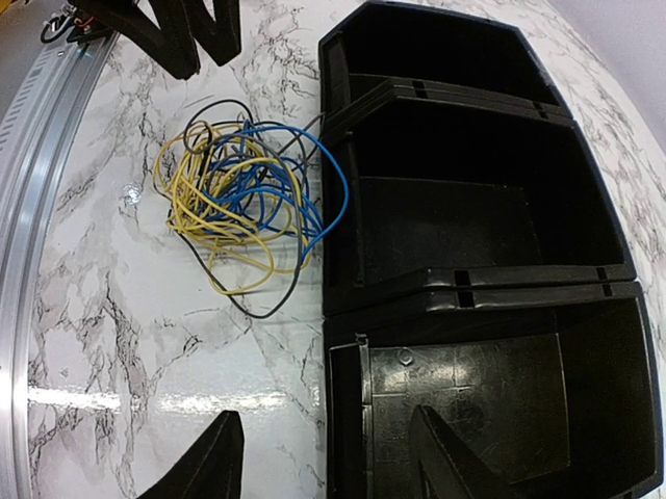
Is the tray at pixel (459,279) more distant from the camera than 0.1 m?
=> yep
